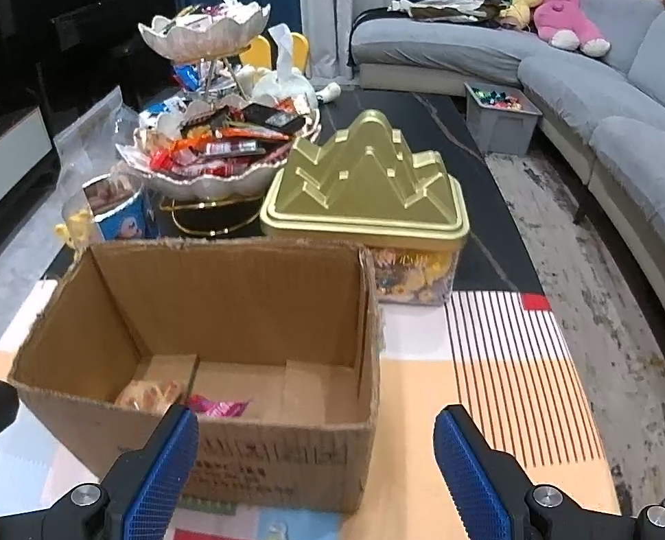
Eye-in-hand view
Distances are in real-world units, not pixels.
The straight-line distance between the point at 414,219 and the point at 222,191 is 22.8 cm.
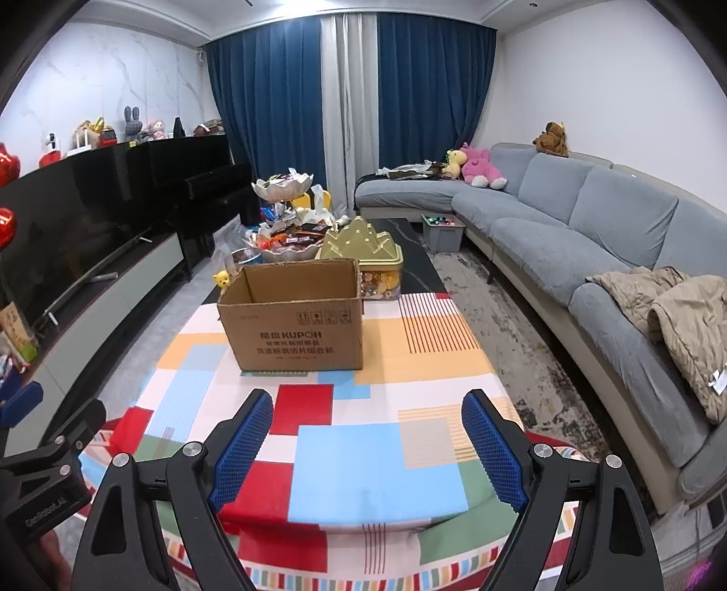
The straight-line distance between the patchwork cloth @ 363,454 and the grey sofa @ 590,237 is 157.3 cm.
